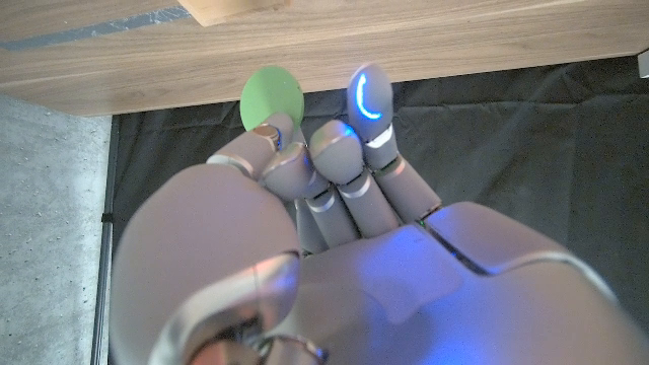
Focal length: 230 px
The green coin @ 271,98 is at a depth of 0.128 m.
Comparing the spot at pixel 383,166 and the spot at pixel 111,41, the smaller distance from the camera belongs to the spot at pixel 383,166.
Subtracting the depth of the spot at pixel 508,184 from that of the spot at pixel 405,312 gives -0.449 m.
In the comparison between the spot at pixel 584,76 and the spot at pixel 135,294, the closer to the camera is the spot at pixel 135,294.
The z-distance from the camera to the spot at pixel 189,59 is 0.397 m.
